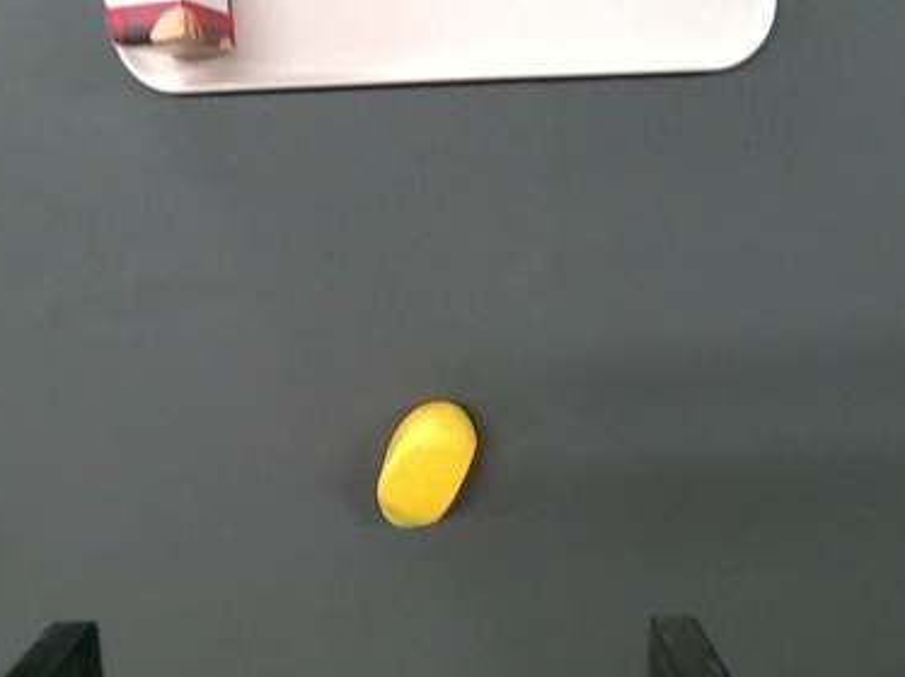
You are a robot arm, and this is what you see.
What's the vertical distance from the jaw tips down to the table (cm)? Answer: 41.2 centimetres
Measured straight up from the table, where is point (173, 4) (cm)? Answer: 6.9 centimetres
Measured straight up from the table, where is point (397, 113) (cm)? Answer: 0.0 centimetres
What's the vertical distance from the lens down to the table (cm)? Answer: 56.0 centimetres
